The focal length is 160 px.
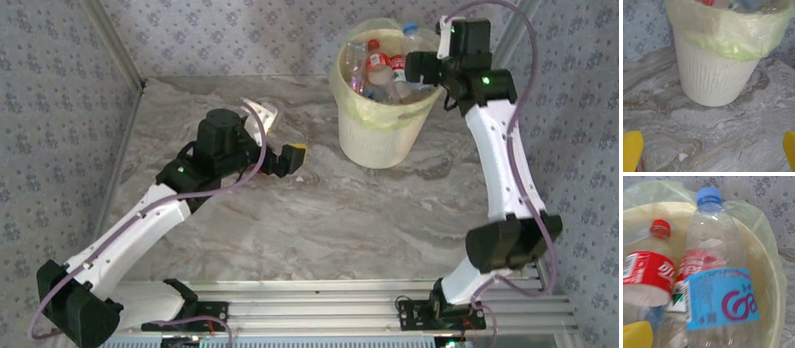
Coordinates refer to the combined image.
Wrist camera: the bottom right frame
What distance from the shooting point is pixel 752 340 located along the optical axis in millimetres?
131

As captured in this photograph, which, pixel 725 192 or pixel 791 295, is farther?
pixel 791 295

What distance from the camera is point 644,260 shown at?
0.639 ft

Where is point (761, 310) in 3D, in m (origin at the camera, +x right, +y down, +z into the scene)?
(0.055, 0.051, 0.166)

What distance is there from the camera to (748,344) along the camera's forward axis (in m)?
0.129

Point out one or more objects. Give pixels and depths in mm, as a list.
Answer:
- red-labelled bottle (646,276): 183 mm
- bin (773,291): 156 mm

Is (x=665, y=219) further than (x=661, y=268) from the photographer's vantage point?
Yes

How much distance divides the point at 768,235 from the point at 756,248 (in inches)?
0.82

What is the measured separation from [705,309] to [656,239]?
0.153 metres

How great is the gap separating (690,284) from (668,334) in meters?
0.074

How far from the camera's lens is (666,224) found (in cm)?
25.9

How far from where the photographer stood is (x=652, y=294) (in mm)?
183

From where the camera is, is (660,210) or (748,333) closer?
(748,333)

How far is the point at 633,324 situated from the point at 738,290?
0.082m

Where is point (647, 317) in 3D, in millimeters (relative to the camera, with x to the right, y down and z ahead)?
(-66, 60, 179)

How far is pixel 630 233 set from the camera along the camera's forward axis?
10.00 inches

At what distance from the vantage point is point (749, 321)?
132mm

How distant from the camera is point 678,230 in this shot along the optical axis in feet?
0.884
